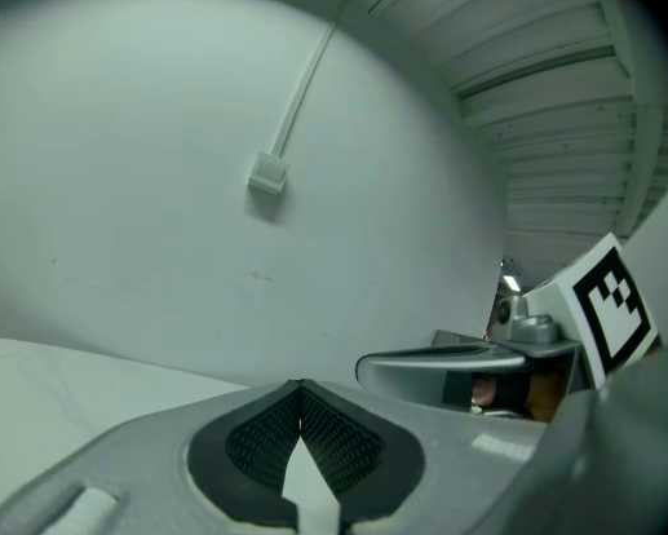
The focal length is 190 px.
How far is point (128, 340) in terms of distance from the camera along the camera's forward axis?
319mm

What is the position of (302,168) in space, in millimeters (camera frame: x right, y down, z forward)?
(-86, -298, 553)

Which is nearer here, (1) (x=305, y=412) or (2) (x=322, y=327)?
(1) (x=305, y=412)

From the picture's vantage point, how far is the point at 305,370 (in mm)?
594

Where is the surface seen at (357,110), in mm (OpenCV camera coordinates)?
(103, -593, 645)

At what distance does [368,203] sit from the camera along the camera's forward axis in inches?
27.11

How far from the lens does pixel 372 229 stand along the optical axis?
70.5cm

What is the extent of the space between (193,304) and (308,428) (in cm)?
48.1

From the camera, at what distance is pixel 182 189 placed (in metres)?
0.39

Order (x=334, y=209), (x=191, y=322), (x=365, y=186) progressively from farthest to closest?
1. (x=365, y=186)
2. (x=334, y=209)
3. (x=191, y=322)

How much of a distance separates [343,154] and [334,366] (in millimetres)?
741

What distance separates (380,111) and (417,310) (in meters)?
0.88

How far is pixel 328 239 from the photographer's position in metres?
0.61

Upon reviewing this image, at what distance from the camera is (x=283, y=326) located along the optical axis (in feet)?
1.80

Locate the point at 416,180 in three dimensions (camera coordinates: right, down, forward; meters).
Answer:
(0.373, -0.389, 0.828)

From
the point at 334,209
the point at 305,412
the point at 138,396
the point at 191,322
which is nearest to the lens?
the point at 305,412

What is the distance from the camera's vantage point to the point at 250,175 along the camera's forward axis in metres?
0.44

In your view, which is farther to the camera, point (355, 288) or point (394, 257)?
point (394, 257)

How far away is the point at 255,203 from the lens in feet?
1.60

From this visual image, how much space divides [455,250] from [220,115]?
3.965 feet

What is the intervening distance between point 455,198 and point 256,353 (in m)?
1.24

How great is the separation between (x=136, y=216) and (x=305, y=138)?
523 mm

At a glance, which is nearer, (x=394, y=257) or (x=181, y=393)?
(x=181, y=393)
